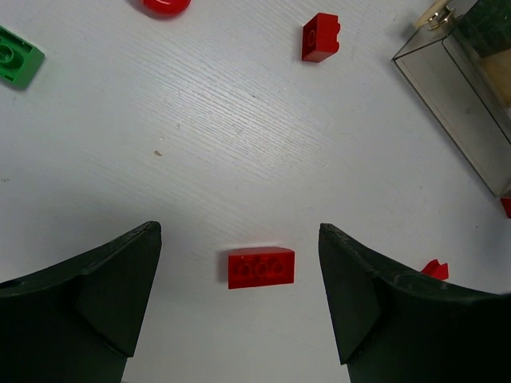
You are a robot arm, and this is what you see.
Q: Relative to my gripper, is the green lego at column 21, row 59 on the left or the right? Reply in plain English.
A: With the gripper as reference, the green lego at column 21, row 59 sits to the left.
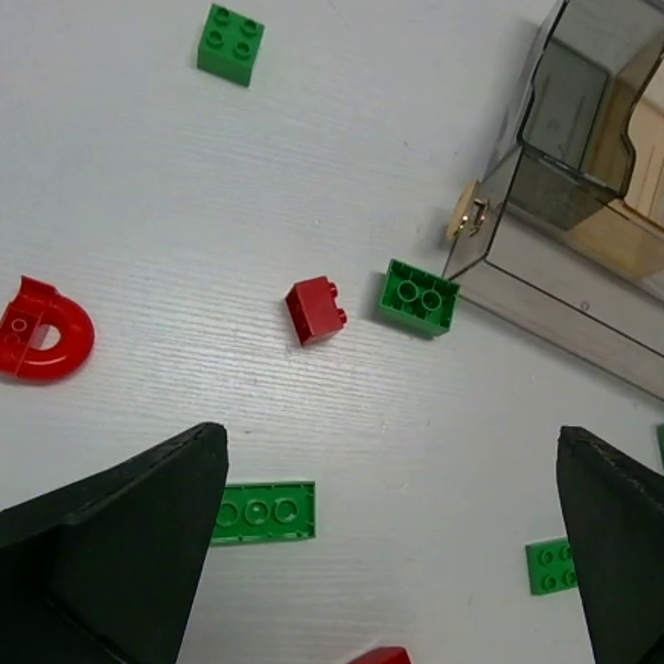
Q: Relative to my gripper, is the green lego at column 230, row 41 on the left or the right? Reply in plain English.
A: With the gripper as reference, the green lego at column 230, row 41 sits to the left.
